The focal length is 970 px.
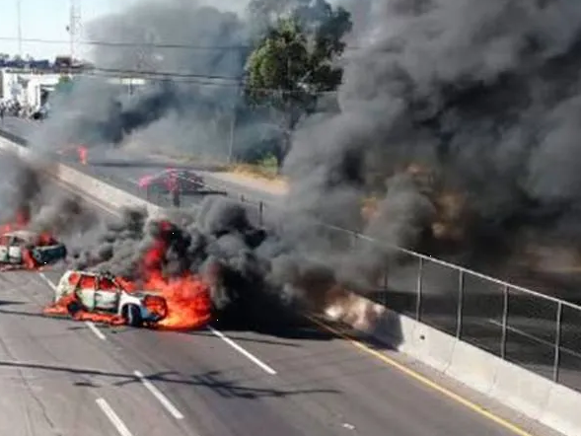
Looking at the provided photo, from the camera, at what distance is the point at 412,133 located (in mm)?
31742

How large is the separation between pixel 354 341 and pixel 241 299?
11.8ft

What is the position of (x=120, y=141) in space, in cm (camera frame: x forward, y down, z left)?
(7656, -612, 1353)

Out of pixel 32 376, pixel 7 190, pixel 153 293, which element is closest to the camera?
pixel 32 376

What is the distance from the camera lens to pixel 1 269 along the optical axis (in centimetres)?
3346

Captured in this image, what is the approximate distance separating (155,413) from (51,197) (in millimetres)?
23893

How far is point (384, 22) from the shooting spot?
3533 cm

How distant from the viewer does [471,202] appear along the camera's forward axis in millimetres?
31250

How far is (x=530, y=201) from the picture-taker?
3054cm

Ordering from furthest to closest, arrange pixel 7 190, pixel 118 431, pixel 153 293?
pixel 7 190 → pixel 153 293 → pixel 118 431

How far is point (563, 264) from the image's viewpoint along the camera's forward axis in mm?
33481

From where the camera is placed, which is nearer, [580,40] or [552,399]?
[552,399]

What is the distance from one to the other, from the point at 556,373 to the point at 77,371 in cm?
1004

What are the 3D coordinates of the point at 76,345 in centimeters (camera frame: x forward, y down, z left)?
(2358, 316, 528)

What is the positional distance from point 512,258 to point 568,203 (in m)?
3.59

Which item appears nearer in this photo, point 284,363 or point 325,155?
point 284,363

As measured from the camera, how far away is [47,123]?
77.5 metres

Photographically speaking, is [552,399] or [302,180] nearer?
[552,399]

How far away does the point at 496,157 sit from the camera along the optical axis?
30.3m

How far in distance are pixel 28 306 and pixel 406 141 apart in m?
13.0

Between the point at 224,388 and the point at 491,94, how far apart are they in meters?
15.6

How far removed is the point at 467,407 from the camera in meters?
19.2

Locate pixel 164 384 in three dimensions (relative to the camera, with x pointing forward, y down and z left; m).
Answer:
(20.32, 3.51, 2.66)
